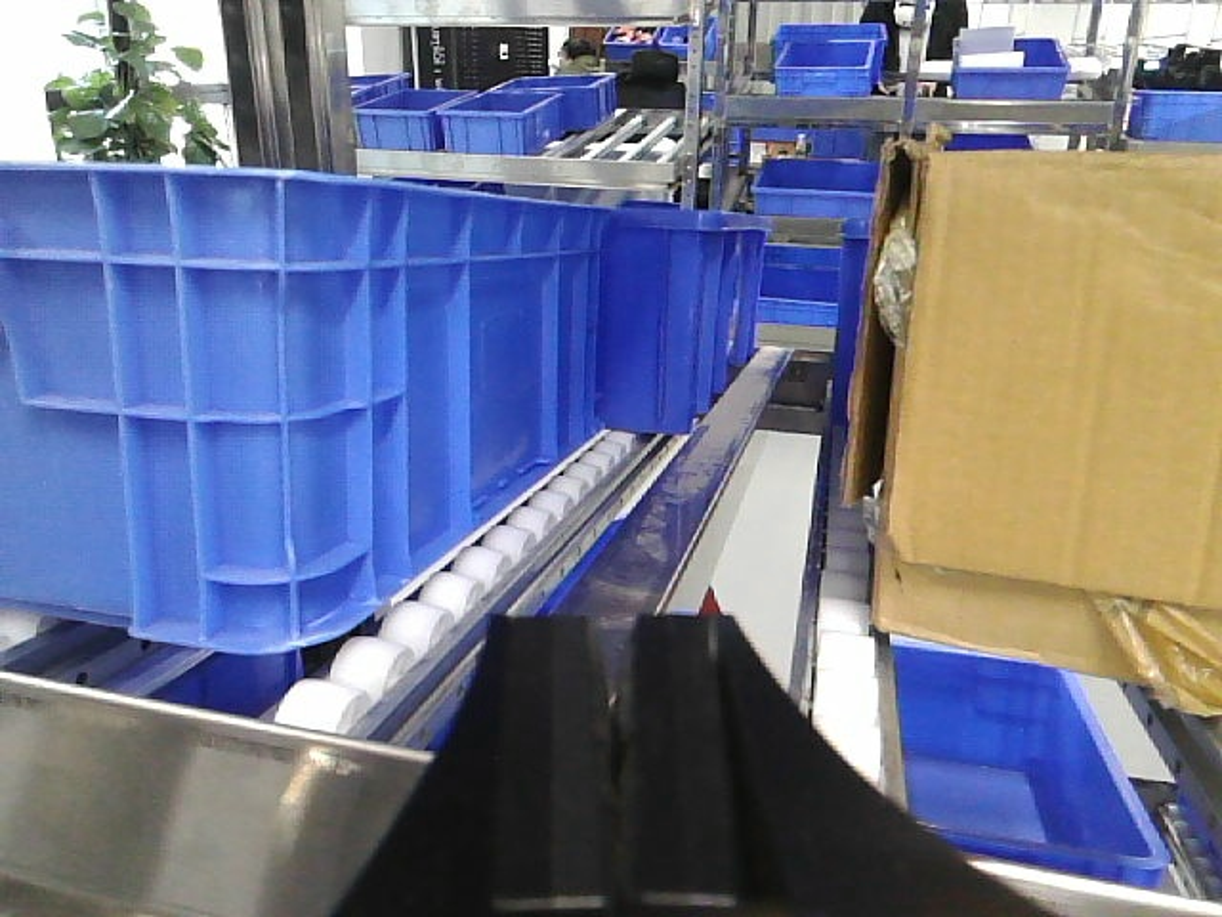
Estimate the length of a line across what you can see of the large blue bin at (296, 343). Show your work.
Actual size ≈ 17.9 cm
Edge pixels: (286, 648), (303, 173)
Apparent size = √((303 − 286)² + (648 − 173)²) = 475 px
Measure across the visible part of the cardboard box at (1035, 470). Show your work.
Actual size ≈ 21.3 cm
Edge pixels: (1027, 656), (1050, 154)
Apparent size = √((1050 − 1027)² + (656 − 154)²) = 503 px
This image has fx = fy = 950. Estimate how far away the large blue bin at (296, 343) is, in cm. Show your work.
Depth = focal length × actual size / apparent size = 950 × 17.9 / 475 = 35.8 cm
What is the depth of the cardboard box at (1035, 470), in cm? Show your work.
Depth = focal length × actual size / apparent size = 950 × 21.3 / 503 = 40.2 cm
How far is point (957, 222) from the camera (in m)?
0.391
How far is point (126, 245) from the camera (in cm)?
34.2
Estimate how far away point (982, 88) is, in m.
2.848
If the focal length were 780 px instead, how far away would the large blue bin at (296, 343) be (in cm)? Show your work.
Depth = focal length × actual size / apparent size = 780 × 17.9 / 475 = 29.4 cm
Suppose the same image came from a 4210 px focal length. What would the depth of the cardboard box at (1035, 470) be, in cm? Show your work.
Depth = focal length × actual size / apparent size = 4210 × 21.3 / 503 = 178.3 cm
